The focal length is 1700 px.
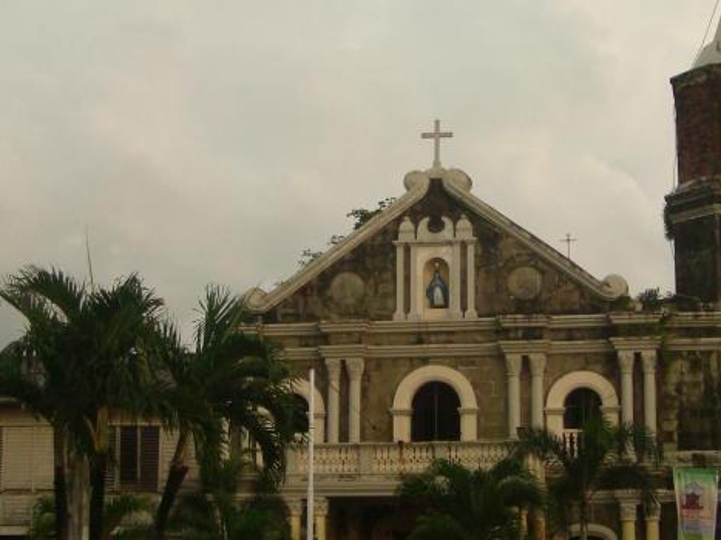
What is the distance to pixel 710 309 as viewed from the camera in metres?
30.5

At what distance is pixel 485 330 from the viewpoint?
3112cm

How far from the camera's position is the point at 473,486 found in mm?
24945

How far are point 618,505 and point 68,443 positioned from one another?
13075 mm

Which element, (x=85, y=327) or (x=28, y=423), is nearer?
(x=85, y=327)

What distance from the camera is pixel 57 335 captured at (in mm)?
18948

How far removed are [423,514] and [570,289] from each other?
582 cm

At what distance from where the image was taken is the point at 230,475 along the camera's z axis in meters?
28.8

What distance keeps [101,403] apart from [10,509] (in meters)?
13.2

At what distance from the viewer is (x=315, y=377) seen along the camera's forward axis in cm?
3151

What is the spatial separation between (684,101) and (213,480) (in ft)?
37.6

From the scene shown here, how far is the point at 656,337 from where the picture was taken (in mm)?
30354

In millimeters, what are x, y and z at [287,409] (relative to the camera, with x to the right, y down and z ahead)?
(-871, 1684, 20555)

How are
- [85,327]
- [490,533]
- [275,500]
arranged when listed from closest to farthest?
[85,327], [490,533], [275,500]

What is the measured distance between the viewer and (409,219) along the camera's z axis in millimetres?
31633

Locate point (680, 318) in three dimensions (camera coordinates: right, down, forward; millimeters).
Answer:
(5793, 883, 30497)

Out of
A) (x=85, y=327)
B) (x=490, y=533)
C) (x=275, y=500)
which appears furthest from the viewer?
(x=275, y=500)

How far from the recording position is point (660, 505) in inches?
1172

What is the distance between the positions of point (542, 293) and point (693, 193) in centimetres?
336

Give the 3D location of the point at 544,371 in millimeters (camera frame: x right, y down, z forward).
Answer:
(3351, 1847, 30846)

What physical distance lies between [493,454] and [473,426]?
2.55 m

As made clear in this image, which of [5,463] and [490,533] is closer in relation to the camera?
[490,533]

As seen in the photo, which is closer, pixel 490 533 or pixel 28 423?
pixel 490 533
